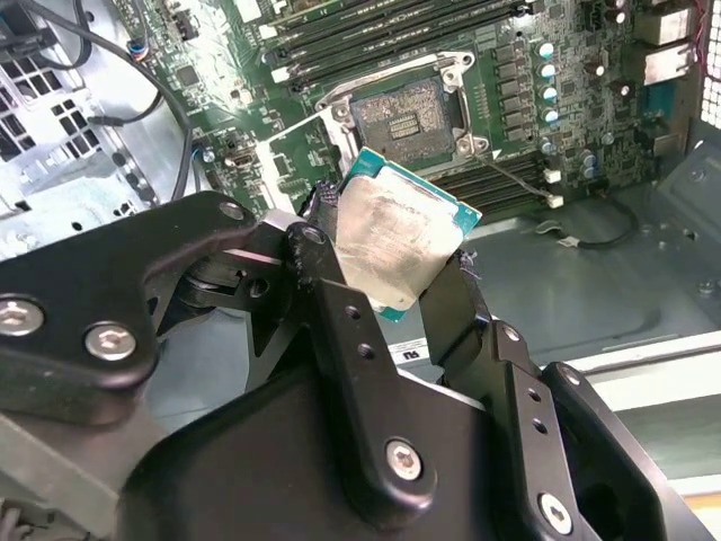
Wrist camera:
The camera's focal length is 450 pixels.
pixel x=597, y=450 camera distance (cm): 9.5
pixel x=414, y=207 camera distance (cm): 14.0
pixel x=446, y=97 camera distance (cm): 28.1
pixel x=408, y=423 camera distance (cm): 6.9
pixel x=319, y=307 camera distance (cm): 8.5
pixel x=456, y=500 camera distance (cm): 6.8
